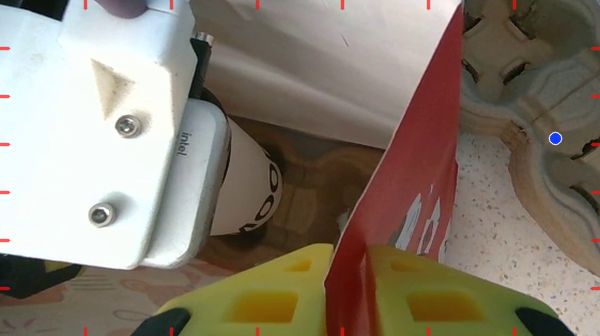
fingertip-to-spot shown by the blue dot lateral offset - right by 116 millimeters
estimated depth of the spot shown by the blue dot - 230 millimeters
